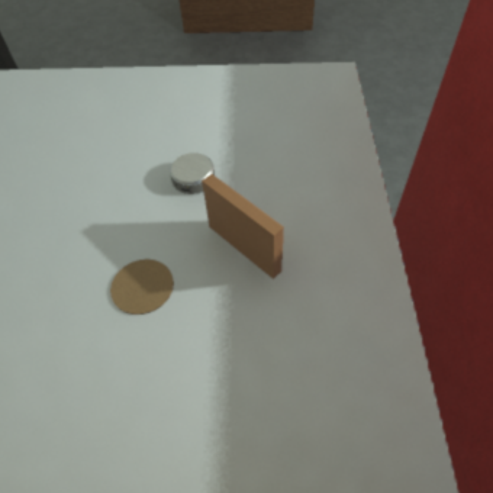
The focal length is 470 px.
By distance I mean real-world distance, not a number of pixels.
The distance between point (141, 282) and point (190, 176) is 22.4 centimetres.
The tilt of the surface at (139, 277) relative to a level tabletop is 0°.
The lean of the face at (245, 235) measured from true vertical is 0°.
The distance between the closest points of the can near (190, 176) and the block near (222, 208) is 7.3 centimetres.
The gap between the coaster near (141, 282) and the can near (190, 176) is 15.5 centimetres.
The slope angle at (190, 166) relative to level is 0°.
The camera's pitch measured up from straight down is 34°.
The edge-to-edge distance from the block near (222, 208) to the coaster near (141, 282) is 10.8 centimetres.
